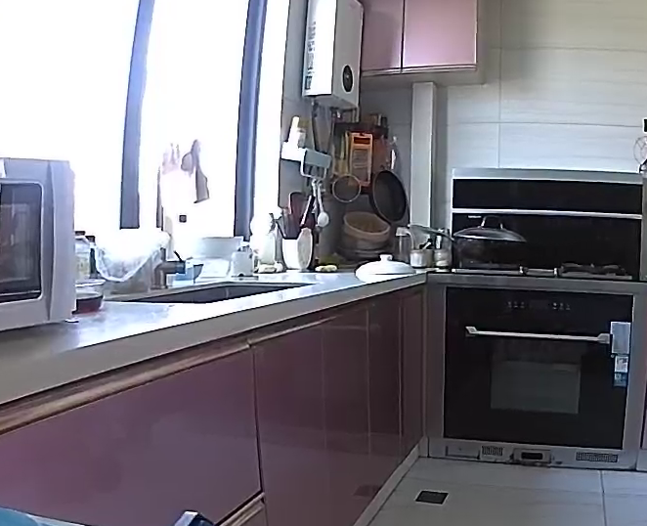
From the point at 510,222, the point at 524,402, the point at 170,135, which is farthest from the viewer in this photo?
the point at 510,222

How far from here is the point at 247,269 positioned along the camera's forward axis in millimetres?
2186

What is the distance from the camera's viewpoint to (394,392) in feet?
6.952

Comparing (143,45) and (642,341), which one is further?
(642,341)

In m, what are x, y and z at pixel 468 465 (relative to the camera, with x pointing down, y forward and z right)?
(0.838, 2.339, 0.586)

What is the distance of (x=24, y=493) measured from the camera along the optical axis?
0.615 m

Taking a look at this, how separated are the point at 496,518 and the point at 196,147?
151.1cm

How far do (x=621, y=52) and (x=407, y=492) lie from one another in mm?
2301

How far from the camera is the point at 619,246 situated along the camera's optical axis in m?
2.491

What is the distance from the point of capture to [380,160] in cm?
298.4

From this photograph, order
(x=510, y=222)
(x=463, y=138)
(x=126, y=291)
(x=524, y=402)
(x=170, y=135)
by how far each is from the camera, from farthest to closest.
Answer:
1. (x=463, y=138)
2. (x=510, y=222)
3. (x=524, y=402)
4. (x=170, y=135)
5. (x=126, y=291)

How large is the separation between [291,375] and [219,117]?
4.493 feet

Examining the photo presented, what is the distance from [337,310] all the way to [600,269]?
1439mm

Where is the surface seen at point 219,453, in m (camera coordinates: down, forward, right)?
(0.332, 1.039, -0.197)

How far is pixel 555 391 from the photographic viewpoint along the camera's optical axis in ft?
7.391

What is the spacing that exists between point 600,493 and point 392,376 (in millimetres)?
919

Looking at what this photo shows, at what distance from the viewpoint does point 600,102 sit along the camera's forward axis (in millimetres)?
2658

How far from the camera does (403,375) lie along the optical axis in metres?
2.208

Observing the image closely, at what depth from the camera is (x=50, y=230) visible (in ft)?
2.773

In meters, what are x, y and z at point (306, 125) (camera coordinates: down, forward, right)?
(-0.581, 2.523, -0.087)

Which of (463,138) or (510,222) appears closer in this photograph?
(510,222)

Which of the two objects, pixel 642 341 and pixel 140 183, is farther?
pixel 642 341

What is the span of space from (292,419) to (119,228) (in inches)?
34.20
